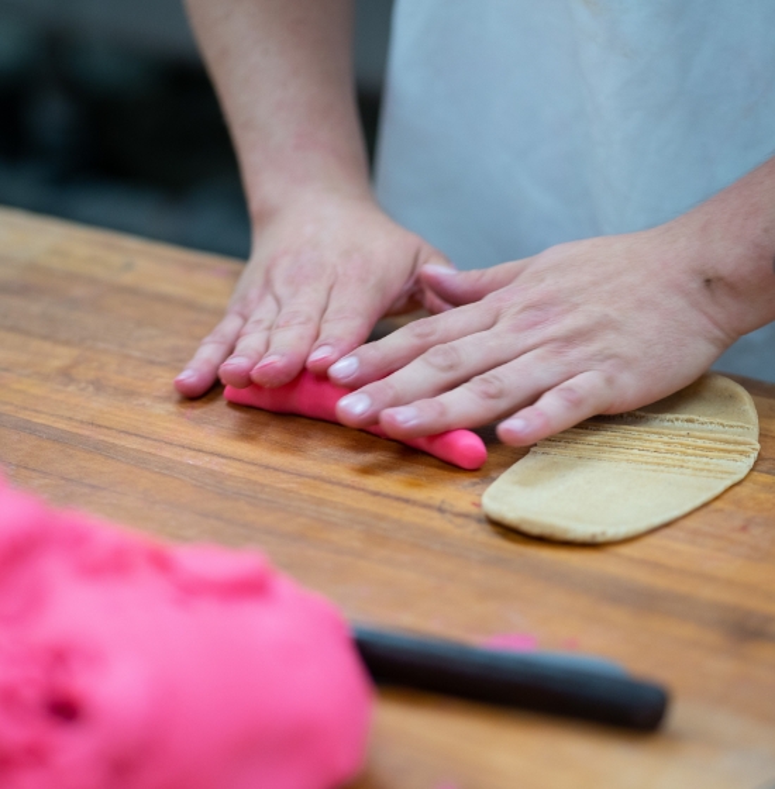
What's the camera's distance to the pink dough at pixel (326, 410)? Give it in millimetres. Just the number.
586
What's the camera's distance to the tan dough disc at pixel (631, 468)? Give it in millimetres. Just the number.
550
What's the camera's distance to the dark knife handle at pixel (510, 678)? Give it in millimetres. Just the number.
439
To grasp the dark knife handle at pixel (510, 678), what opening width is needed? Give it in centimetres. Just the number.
1.6
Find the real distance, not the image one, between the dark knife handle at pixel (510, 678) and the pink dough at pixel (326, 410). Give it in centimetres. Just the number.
18.0
